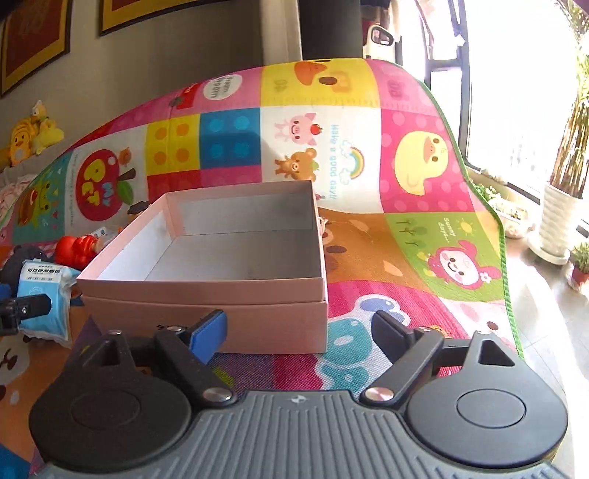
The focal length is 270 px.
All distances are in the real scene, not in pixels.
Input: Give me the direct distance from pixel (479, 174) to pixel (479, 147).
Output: 12.1 inches
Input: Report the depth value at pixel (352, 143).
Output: 16.6 inches
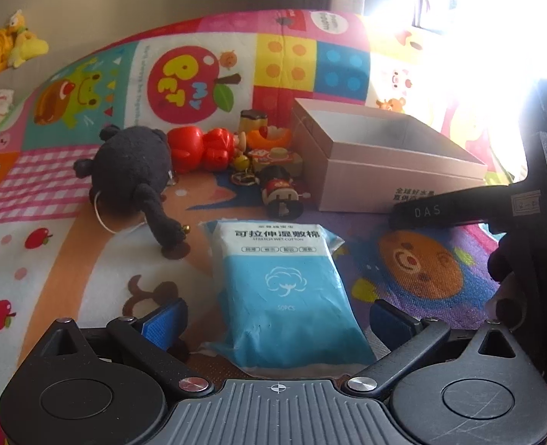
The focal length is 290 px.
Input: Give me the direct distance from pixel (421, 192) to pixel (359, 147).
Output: 3.4 inches
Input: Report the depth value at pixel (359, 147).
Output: 9.0 inches
